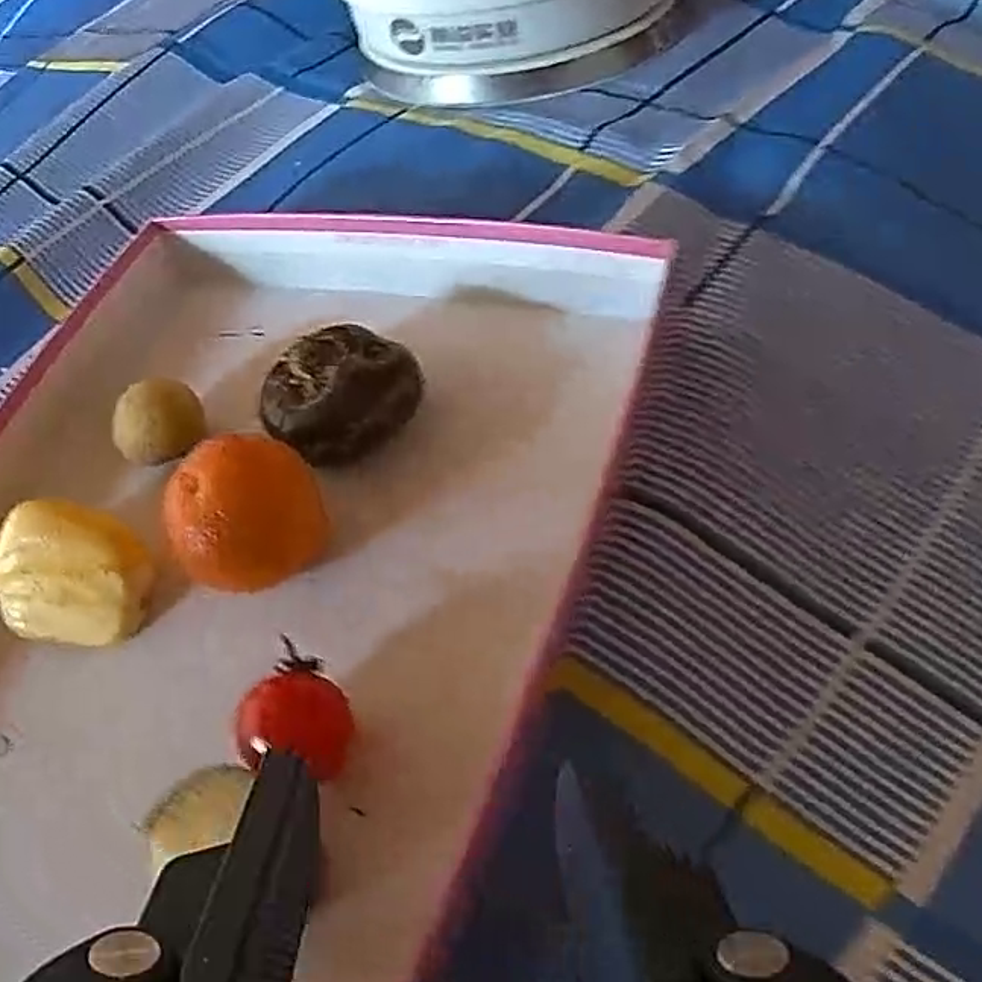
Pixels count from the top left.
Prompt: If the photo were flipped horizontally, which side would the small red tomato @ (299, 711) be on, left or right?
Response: right

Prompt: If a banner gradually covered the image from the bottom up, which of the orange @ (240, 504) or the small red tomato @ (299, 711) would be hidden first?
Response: the small red tomato

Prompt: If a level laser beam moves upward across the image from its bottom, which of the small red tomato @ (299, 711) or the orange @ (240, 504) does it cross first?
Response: the small red tomato

